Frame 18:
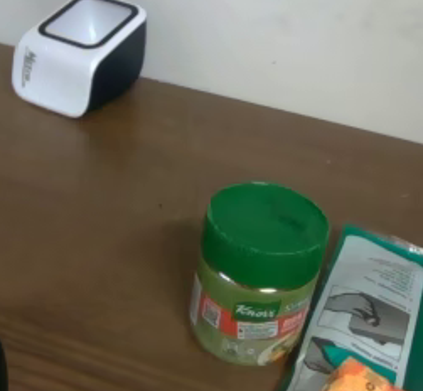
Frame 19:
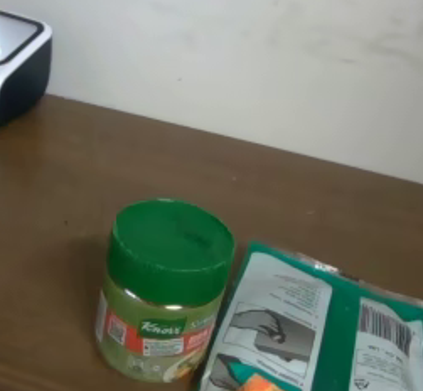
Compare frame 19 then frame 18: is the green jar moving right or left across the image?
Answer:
right
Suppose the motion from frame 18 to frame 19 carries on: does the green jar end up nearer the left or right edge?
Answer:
left
